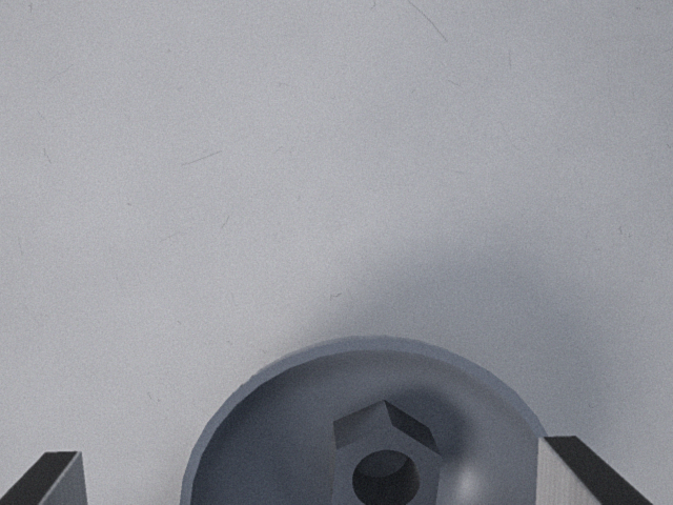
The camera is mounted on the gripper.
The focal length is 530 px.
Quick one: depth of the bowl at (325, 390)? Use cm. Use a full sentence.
In camera coordinates, the bowl at (325, 390) has a depth of 17.6 cm.

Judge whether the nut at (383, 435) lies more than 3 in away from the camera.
yes

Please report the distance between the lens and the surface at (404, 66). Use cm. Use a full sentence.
Along the camera's viewing axis, the surface at (404, 66) is 16.1 cm out.

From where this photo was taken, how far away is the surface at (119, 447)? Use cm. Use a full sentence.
Relative to the camera, the surface at (119, 447) sits at a depth of 18.0 cm.

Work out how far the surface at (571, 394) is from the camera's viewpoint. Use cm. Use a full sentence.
The camera is separated from the surface at (571, 394) by 18.6 cm.

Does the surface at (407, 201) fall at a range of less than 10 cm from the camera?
no

